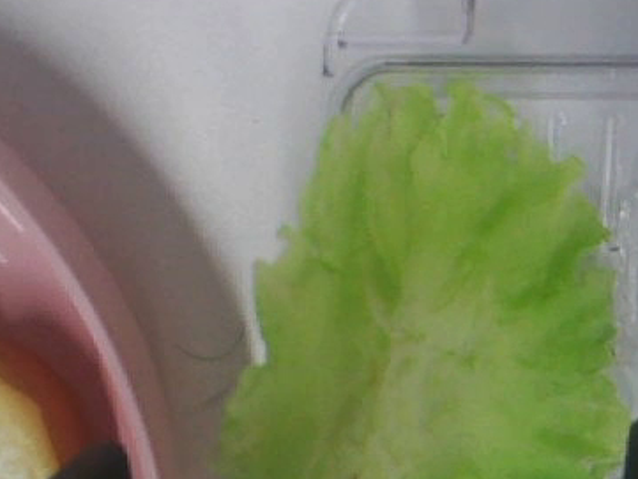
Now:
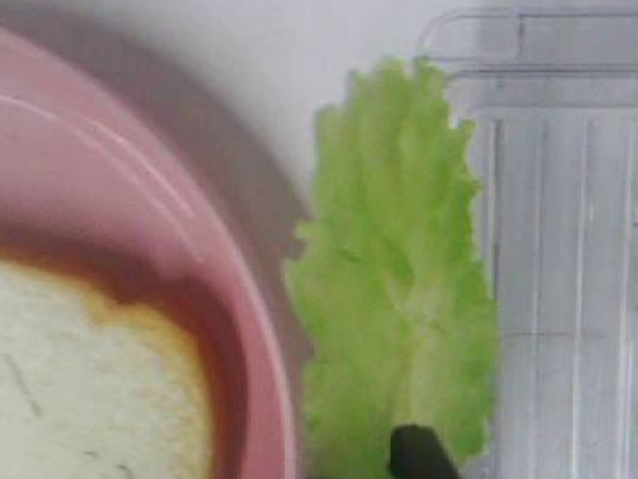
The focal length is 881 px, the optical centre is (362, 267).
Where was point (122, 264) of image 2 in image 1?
out of view
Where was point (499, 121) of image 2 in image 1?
hidden
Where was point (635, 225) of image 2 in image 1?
[611, 251]
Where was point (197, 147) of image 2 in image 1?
[47, 147]
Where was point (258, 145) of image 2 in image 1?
[129, 146]
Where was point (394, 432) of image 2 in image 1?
moved
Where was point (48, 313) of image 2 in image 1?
out of view
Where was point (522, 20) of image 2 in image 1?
out of view
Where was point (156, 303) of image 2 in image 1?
out of view
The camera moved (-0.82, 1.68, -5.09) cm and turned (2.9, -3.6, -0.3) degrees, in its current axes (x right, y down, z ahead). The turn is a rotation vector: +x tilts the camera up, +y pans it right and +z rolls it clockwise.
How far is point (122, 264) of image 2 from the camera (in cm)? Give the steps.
Same point in image 1: out of view, so can't triangulate
Depth by eye: about 23.6 cm
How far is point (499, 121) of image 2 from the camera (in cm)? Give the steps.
Same point in image 1: hidden, so can't triangulate
Depth by eye: about 22.6 cm
